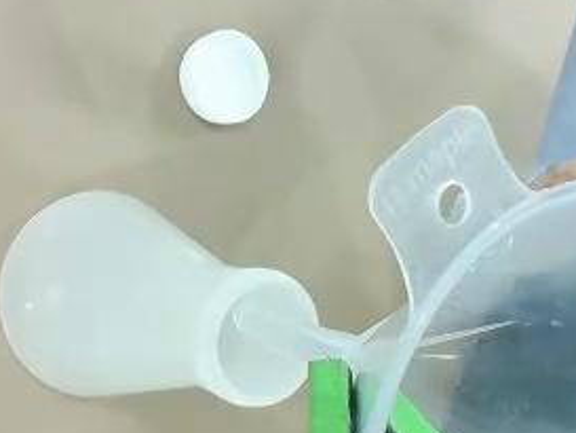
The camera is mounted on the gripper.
Question: What is the distance between pixel <309, 123> and pixel <539, 313>, measured point to point? Report lengths in centimetres. Leave out the unit.
Answer: 30.2

Question: What is the distance between pixel <32, 96> and pixel <330, 288>, measured point to point? Report lengths in centimetres. Leave out the unit.
Answer: 22.3

Question: What is the distance between pixel <93, 34> and pixel <446, 47>, measured point to point? Report lengths in centimetres. Leave out the unit.
Answer: 27.5

Question: Between pixel <539, 313> and pixel <446, 47>, which is further from where the shot was taken?
Answer: pixel <446, 47>

Question: what is distance of pixel <190, 288> to the camera
Report lengths in centimetres. Leave out the unit.
Answer: 27.1

Question: Pixel <330, 288> — depth? Report lengths in centimetres. Leave out the unit.
Answer: 49.1

Question: What's farther from the viewpoint: pixel <309, 123> or pixel <32, 96>?
Answer: pixel <309, 123>

Question: Pixel <93, 34> is how far from the camera? Report lengths in centimetres. Leave out the unit.
Answer: 39.5

